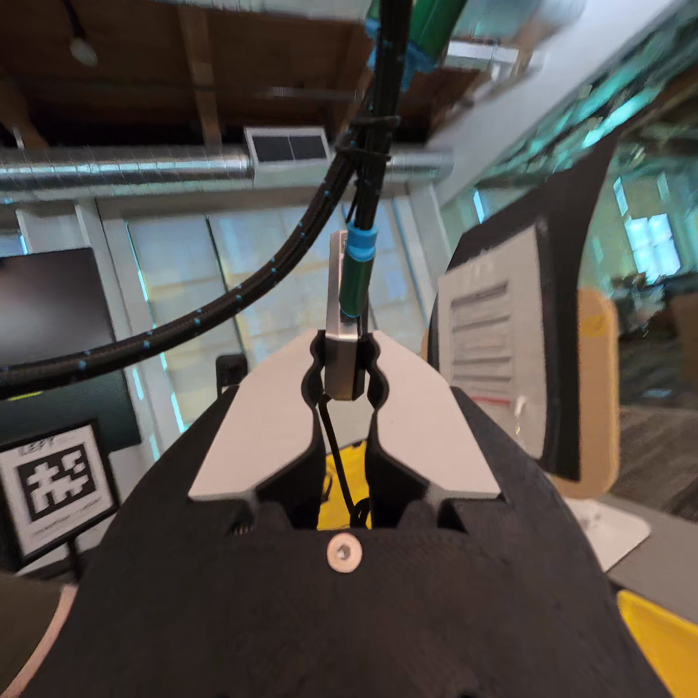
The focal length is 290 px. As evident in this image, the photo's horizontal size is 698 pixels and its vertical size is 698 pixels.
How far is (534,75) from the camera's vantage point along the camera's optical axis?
2.302 metres

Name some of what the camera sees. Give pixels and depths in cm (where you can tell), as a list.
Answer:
- silver switch (340, 340): 11.5 cm
- braided black cable (211, 308)
- green-and-blue plug (357, 275): 10.5 cm

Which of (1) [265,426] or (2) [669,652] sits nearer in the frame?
(1) [265,426]

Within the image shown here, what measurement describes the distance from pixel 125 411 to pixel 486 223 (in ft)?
5.369

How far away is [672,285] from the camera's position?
4012 mm

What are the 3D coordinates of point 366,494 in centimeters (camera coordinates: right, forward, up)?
(3.2, 52.1, -25.9)

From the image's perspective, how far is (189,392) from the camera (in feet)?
9.296

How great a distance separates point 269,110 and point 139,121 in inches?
44.26

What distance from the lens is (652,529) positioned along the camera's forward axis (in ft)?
1.277

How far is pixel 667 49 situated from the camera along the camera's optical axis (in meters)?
2.334

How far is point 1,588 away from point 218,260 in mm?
3123

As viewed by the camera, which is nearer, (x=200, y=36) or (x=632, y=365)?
(x=200, y=36)

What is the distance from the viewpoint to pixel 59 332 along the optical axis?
1.327 metres

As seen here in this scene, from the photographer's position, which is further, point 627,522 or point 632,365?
point 632,365

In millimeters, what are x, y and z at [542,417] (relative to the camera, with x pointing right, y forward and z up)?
(232, 350, -82)

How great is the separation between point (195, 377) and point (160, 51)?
8.269 ft

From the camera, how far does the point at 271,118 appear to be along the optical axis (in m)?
2.907

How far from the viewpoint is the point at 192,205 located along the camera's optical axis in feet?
9.628
